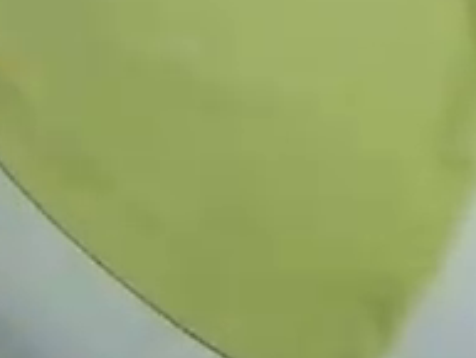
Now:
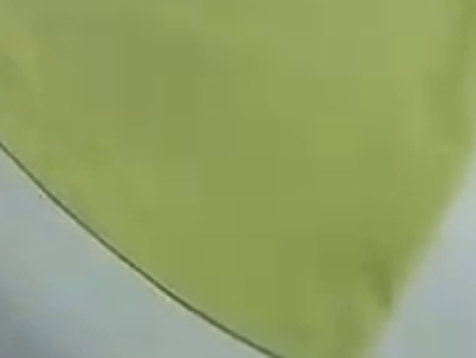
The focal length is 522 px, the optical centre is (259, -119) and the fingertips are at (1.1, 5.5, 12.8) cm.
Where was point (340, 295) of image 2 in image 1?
[343, 327]
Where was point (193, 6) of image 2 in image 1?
[201, 38]
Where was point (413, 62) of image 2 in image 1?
[420, 101]
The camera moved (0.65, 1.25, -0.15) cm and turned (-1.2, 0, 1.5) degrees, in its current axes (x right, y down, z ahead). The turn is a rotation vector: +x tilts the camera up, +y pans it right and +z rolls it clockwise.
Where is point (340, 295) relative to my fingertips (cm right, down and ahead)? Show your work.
In image 1: (343, 327)
Lens distortion: too large to triangulate
Estimated depth ≈ 15.7 cm
Right of the camera ≈ 3.2 cm
Down from the camera ≈ 16.4 cm
Offset = (right, down, depth) - fingertips = (3.2, 16.4, 15.7) - (1.1, 5.5, 12.8) = (2.1, 10.9, 2.9) cm
Between the fingers? no
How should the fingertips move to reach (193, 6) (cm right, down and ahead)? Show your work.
In image 1: (201, 38)
Lens distortion: too large to triangulate
Estimated depth ≈ 26.4 cm
Right of the camera ≈ -3.4 cm
Down from the camera ≈ 6.5 cm
Offset = (right, down, depth) - fingertips = (-3.4, 6.5, 26.4) - (1.1, 5.5, 12.8) = (-4.5, 1.0, 13.6) cm
Between the fingers? no
